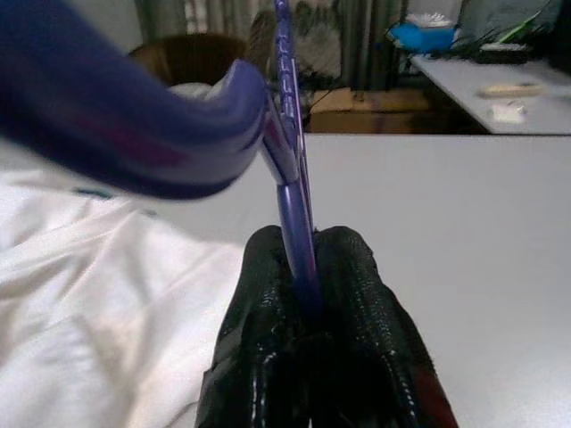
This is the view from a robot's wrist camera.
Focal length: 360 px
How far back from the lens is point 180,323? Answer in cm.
~23.5cm
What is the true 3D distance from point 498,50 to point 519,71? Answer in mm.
~124mm
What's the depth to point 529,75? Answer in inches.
~35.7in
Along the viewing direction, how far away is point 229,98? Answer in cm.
~6.6cm
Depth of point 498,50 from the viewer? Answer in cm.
~102.1cm
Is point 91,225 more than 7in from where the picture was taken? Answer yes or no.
Yes
